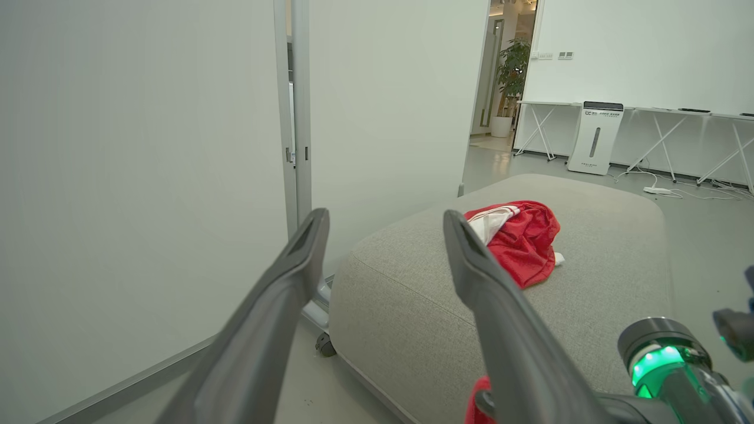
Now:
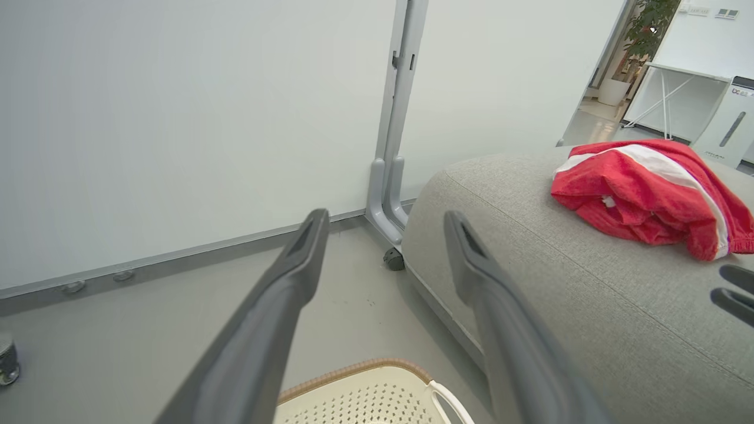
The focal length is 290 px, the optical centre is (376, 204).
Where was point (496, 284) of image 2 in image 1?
on the gripper
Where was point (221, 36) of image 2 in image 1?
[97, 172]
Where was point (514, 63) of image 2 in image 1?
[401, 133]
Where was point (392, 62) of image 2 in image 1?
[286, 159]
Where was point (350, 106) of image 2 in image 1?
[252, 204]
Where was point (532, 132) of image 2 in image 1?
[435, 183]
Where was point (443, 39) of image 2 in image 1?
[331, 129]
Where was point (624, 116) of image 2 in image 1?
[514, 146]
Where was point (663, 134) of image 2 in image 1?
[547, 154]
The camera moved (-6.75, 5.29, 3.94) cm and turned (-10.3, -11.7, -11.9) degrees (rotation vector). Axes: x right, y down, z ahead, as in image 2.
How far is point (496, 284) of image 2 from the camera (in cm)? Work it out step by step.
Match in image 1: it moves with the camera, so can't triangulate
Depth by eye ≈ 7.1 cm
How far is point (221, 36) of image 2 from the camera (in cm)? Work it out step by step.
Match in image 1: (97, 172)
Lens distortion: too large to triangulate
Depth by eye ≈ 44.4 cm
